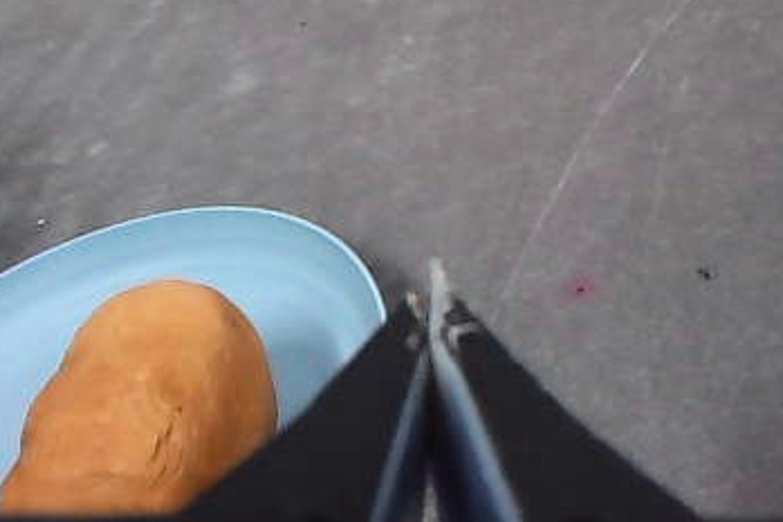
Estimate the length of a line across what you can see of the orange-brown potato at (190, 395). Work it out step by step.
Real span ≈ 6.0 cm
Edge pixels: (37, 398), (275, 394)
Span in the image = √((275 − 37)² + (398 − 394)²) = 238 px
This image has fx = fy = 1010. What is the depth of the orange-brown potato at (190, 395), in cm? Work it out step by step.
Distance from the camera = focal length × real span / span in the image = 1010 × 6.0 / 238 = 25.5 cm
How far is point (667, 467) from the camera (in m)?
0.25
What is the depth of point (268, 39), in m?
0.53
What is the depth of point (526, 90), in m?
0.41
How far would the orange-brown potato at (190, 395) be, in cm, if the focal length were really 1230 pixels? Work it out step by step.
Distance from the camera = focal length × real span / span in the image = 1230 × 6.0 / 238 = 31.0 cm
